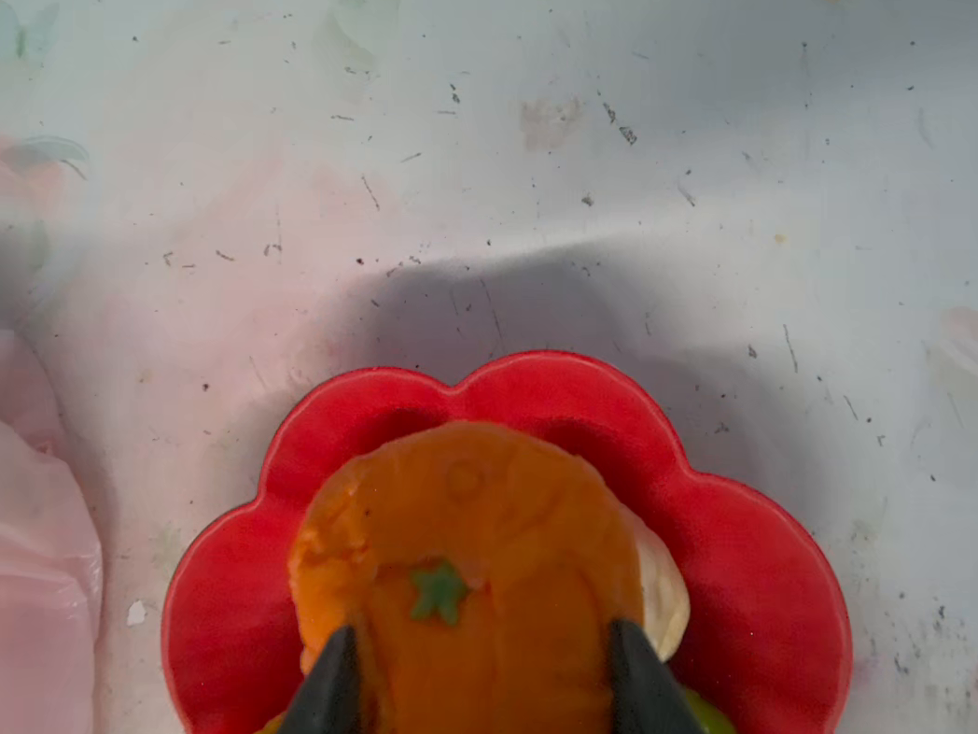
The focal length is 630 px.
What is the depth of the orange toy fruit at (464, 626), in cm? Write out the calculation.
True size ≈ 4.5 cm
Opposite edges: (300, 626), (607, 626)
Size in the image = 607 - 300 = 307 px
Depth = focal length × true size / size in the image = 630 × 4.5 / 307 = 9.2 cm
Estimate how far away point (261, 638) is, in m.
0.262
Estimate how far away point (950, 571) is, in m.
0.245
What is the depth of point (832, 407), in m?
0.257
